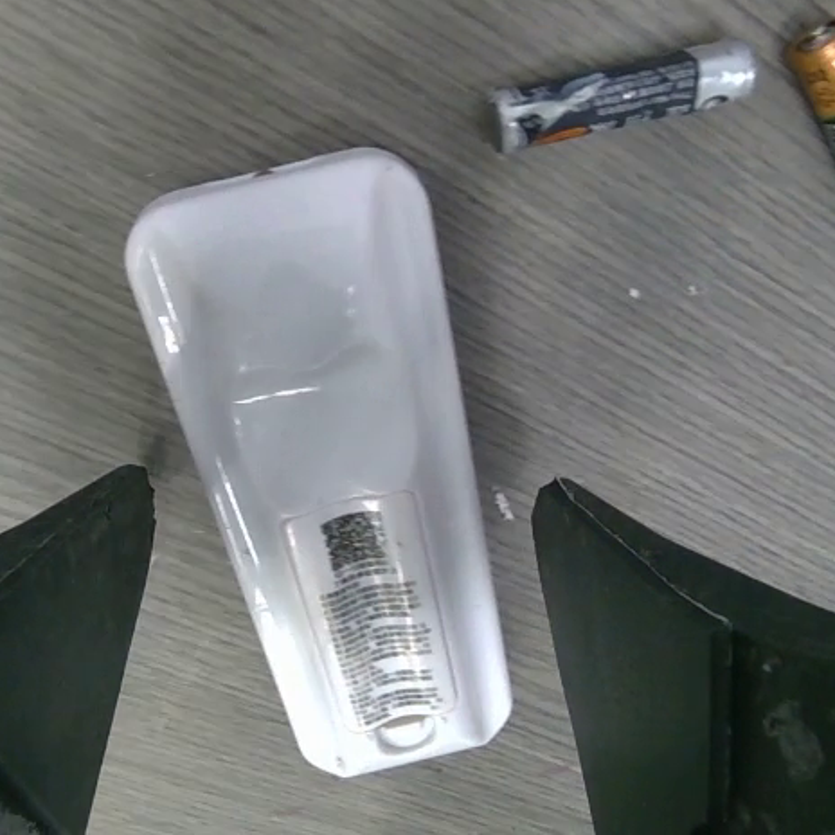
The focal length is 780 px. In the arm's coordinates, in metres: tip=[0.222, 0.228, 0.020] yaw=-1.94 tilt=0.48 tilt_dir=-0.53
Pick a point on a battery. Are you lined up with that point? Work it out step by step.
Battery: pixel (832, 65)
Where the gripper would land: (341, 493)
Offset right in the picture ~ 0.080 m
Offset up in the picture ~ 0.077 m
Picture right, in the arm's axes = (cos(yaw), sin(yaw)) = (cos(-1.94), sin(-1.94)) = (-0.361, -0.933)
Picture up, in the arm's axes = (-sin(yaw), cos(yaw)) = (0.933, -0.361)
Move = offset right * picture right + offset up * picture up = 0.080 * (-0.361, -0.933) + 0.077 * (0.933, -0.361) = (0.043, -0.102) m
Target = tip + move = (0.222, 0.228) + (0.043, -0.102) = (0.265, 0.126) m
Length of the move = sqrt(0.043**2 + (-0.102)**2) = 0.111 m
Lined up (within 0.02 m)? 0.111 >= 0.02, so no
